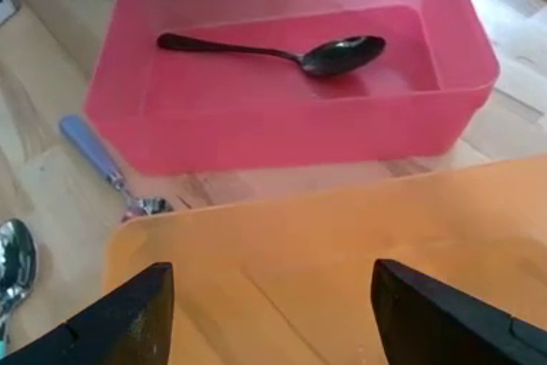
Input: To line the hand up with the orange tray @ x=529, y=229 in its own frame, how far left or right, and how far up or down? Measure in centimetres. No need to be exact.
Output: 16 centimetres right; 5 centimetres down
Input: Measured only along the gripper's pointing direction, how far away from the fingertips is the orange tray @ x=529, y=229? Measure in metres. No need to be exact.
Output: 0.16 metres
